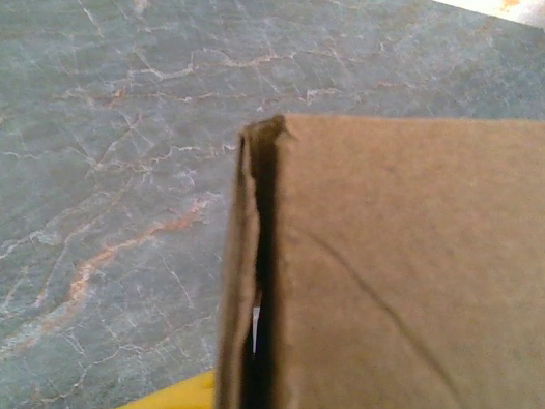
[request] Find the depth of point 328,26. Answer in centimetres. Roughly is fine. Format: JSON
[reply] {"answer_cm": 37}
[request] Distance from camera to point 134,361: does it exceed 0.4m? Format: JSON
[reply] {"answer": false}
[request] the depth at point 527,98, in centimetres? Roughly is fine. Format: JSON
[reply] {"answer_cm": 50}
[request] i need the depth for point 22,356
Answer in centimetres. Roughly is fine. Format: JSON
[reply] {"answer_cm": 16}
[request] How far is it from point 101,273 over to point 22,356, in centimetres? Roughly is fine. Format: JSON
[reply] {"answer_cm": 5}
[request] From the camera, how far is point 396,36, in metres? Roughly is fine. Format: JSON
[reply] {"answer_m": 0.42}
